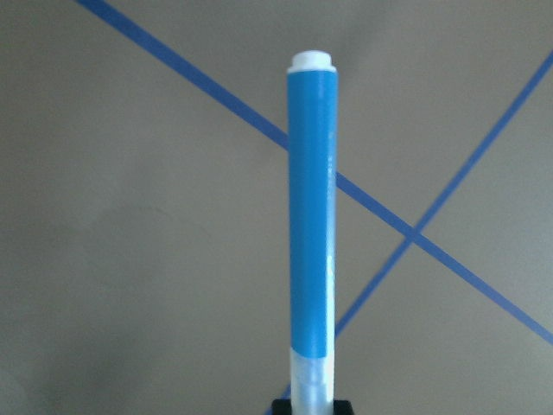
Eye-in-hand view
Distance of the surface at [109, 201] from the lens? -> around 27.4 centimeters
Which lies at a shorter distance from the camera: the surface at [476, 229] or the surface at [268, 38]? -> the surface at [268, 38]
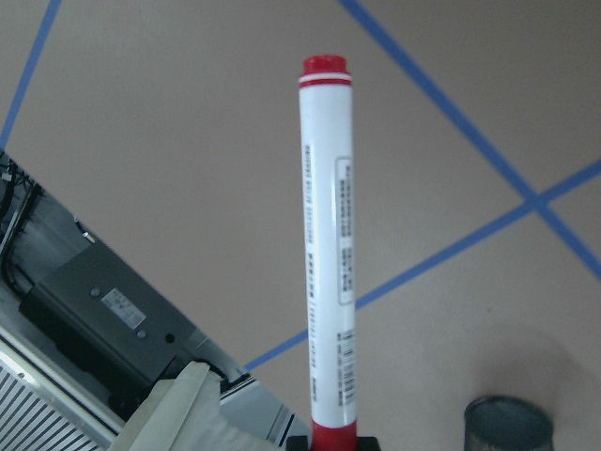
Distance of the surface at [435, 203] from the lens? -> around 36.4 centimeters
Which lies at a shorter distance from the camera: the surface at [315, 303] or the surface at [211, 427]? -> the surface at [315, 303]
